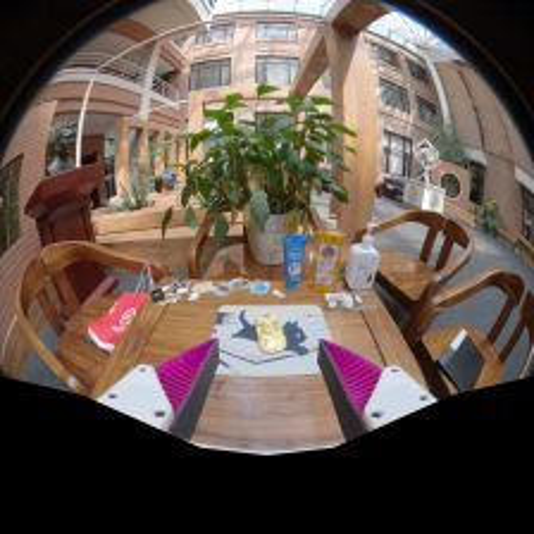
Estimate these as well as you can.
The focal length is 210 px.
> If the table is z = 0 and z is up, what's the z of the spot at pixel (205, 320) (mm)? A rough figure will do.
0 millimetres
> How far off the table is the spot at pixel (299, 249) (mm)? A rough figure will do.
121 millimetres
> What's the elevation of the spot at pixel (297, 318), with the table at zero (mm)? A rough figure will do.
0 millimetres
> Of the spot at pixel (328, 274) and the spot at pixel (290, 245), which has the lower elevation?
The spot at pixel (328, 274)
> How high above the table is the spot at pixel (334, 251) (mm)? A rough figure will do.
129 millimetres
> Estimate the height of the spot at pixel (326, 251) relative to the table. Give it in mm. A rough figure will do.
126 millimetres
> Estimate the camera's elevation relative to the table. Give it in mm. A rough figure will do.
343 millimetres
